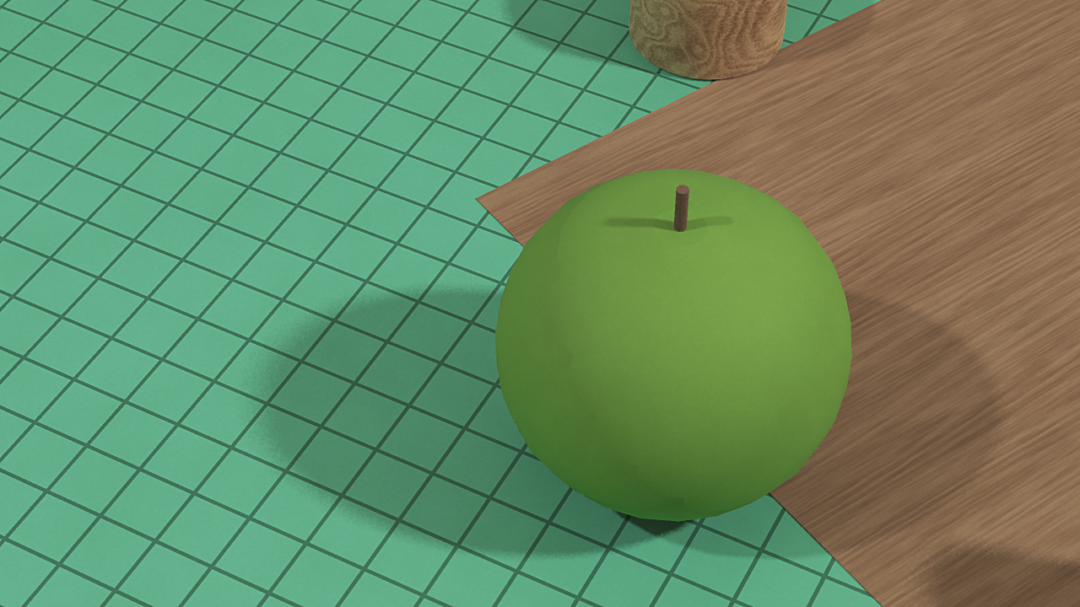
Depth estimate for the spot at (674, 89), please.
approx. 51.2cm

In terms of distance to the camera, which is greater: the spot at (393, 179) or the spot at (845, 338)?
the spot at (393, 179)

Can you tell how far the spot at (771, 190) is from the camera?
approx. 48.6cm

